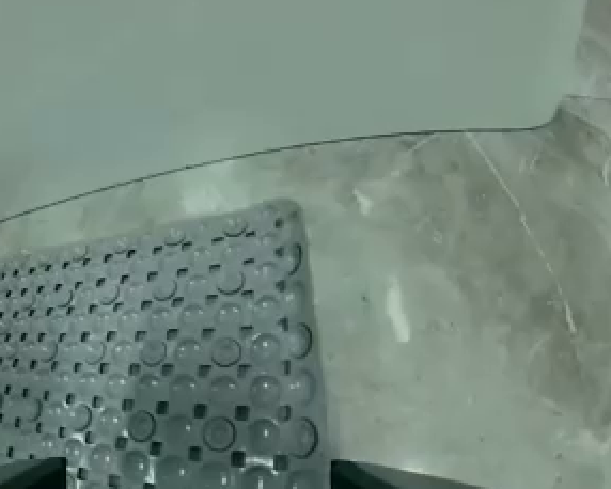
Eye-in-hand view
* **estimated depth of the surface at <449, 240>:** 24 cm
* **front-most of the surface at <116, 201>, the surface at <246, 289>:** The surface at <246, 289>
* **the surface at <122, 310> depth:** 22 cm
* **the surface at <122, 310> to the surface at <135, 481> dist:** 13 cm
